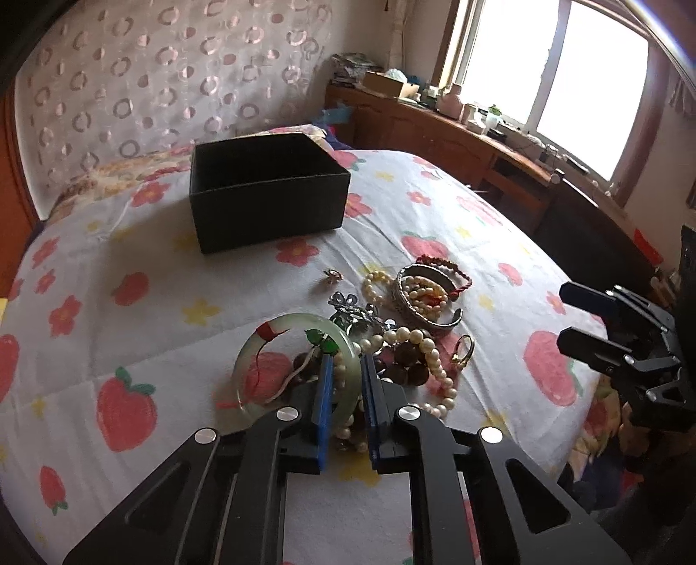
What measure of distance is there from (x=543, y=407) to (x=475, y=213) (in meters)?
0.274

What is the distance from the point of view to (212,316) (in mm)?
161

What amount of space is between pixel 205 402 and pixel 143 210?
23.7 centimetres

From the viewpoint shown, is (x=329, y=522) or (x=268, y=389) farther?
(x=268, y=389)

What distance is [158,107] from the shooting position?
3.597 feet

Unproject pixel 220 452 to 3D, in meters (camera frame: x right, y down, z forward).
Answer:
(-0.037, 0.046, 0.062)

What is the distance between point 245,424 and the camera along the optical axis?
122mm

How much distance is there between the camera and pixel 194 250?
0.196m

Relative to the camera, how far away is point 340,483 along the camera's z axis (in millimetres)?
110

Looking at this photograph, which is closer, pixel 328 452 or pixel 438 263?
pixel 328 452

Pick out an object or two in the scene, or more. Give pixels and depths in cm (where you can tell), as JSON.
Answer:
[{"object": "silver cuff bangle", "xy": [429, 319]}, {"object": "red cord bracelet", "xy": [457, 271]}, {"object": "pale green jade bangle", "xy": [260, 343]}, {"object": "gold ring", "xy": [463, 347]}, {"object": "small earring", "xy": [332, 274], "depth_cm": 19.1}, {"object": "black open box", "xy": [265, 191], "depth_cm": 17.7}]

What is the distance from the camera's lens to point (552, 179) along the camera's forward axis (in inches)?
20.37

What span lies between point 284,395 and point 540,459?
0.179m

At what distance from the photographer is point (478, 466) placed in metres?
0.059

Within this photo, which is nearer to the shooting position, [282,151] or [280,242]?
[280,242]

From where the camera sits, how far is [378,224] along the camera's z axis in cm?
26.2

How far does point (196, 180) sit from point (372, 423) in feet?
0.789

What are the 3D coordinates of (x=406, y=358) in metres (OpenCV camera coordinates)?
(0.031, 0.034, 0.137)
